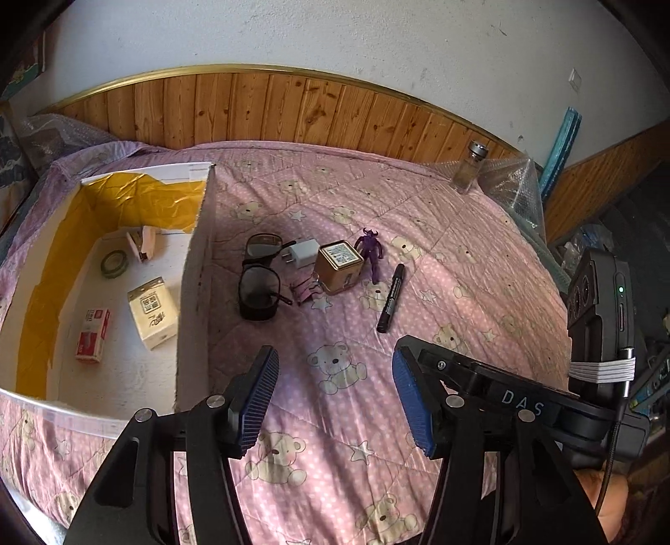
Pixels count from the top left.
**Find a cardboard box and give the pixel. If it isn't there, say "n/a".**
(194, 268)

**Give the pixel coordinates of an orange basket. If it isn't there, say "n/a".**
n/a

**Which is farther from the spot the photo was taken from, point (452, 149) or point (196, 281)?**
Point (452, 149)

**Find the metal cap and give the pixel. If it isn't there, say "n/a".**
(478, 149)

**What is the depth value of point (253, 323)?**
288 millimeters

